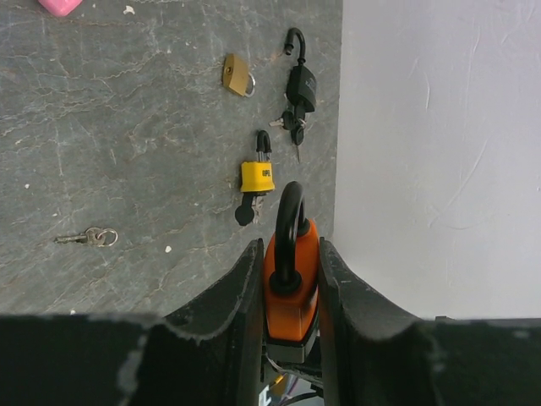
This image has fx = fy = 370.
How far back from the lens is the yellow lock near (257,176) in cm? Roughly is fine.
43 cm
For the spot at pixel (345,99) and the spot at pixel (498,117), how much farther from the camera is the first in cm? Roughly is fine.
12 cm
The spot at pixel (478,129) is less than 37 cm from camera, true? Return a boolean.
False
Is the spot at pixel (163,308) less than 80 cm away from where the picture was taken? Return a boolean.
True
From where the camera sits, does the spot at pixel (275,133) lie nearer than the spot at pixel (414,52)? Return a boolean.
True
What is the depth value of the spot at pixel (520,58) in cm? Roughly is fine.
60 cm
